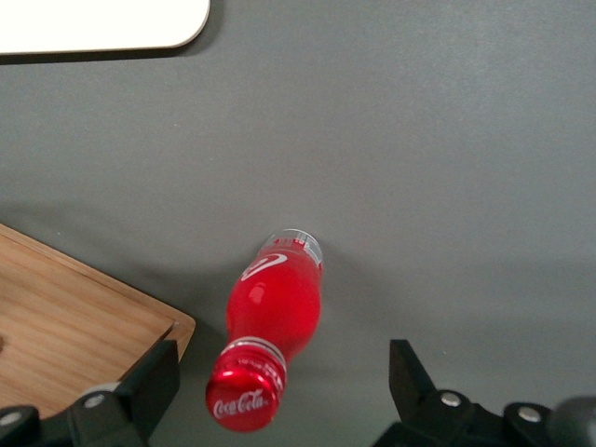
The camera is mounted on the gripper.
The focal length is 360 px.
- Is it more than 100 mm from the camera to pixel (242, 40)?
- yes
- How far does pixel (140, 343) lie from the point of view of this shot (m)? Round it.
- 0.23 m
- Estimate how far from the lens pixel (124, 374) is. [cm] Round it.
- 20 cm
